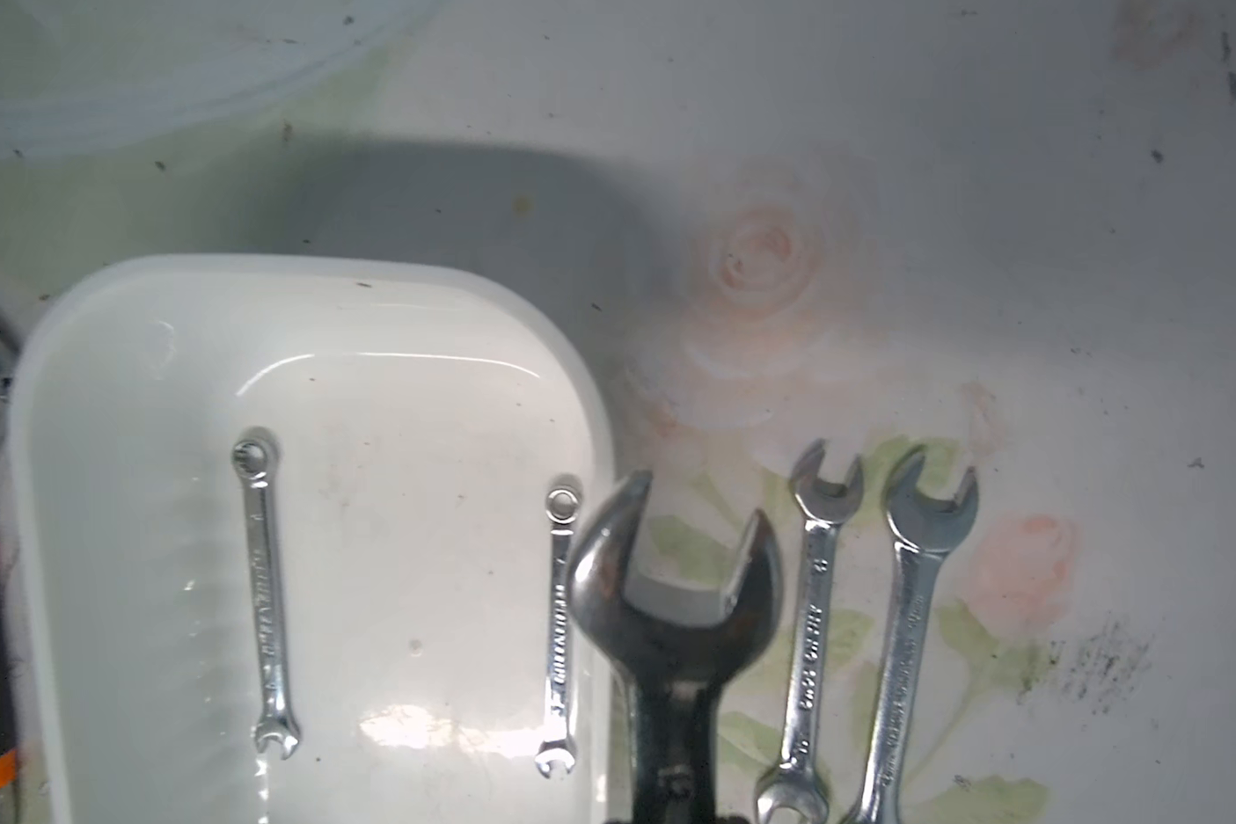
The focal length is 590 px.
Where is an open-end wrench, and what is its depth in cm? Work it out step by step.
Location: (555, 751)
Edges: (555, 763), (560, 486)
Apparent size = √((560 − 555)² + (763 − 486)²) = 277 px
True size ≈ 10.8 cm
Distance from the camera = focal length × true size / apparent size = 590 × 10.8 / 277 = 23.0 cm
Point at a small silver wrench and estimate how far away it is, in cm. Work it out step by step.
Location: (256, 450)
Edges: (252, 427), (277, 744)
Apparent size = √((277 − 252)² + (744 − 427)²) = 318 px
True size ≈ 11.9 cm
Distance from the camera = focal length × true size / apparent size = 590 × 11.9 / 318 = 22.1 cm
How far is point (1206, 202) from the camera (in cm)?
21.8
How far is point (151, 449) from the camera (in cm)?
19.9
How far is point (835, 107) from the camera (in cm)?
21.3
